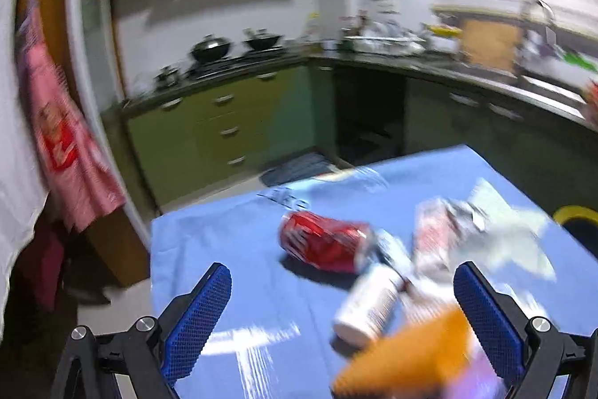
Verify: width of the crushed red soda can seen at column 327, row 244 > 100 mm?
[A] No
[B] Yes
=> [A] No
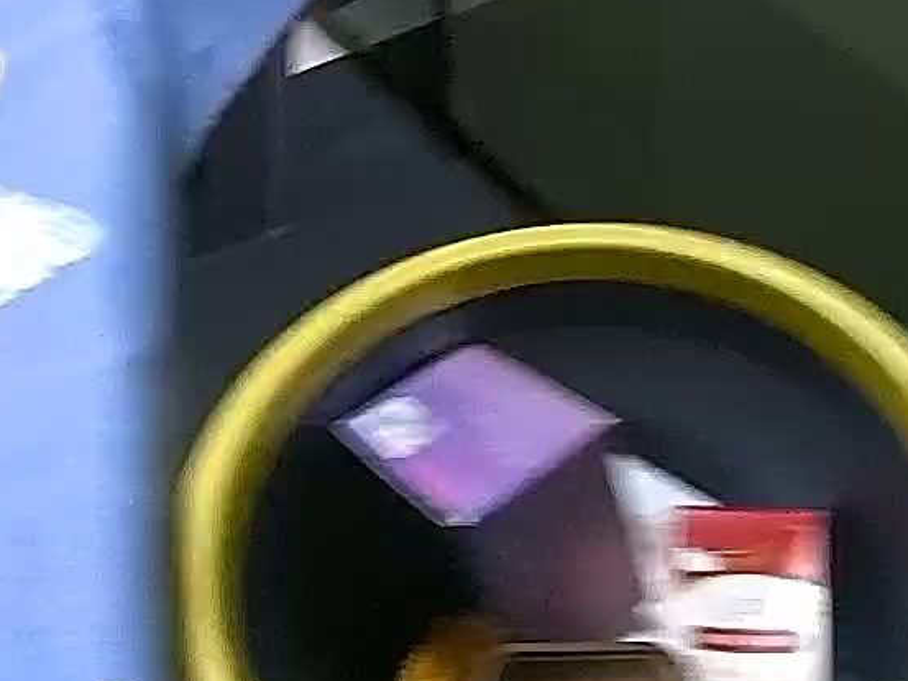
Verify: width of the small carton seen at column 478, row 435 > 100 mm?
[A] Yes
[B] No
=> [B] No
